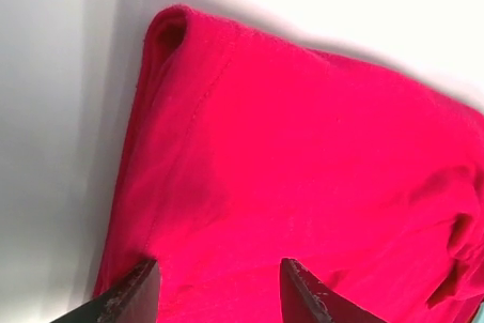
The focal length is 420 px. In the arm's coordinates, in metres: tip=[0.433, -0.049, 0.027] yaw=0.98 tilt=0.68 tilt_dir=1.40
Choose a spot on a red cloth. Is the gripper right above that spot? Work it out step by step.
Red cloth: pixel (271, 151)
Where the gripper would land: (201, 255)
Gap right in the image ≈ 0.032 m
Gap up in the image ≈ 0.033 m
Image right, in the arm's axes = (cos(yaw), sin(yaw)) = (cos(0.98), sin(0.98)) = (0.557, 0.830)
Image up, in the arm's axes = (-sin(yaw), cos(yaw)) = (-0.830, 0.557)
Move = gap right × image right + gap up × image up = 0.032 × (0.557, 0.830) + 0.033 × (-0.830, 0.557) = (-0.010, 0.045) m
Goal = tip + move = (0.433, -0.049) + (-0.010, 0.045) = (0.423, -0.004) m
Distance to move = √((-0.010)² + 0.045²) = 0.046 m
Lined up (within 0.02 m)? 0.046 ≥ 0.02, so no
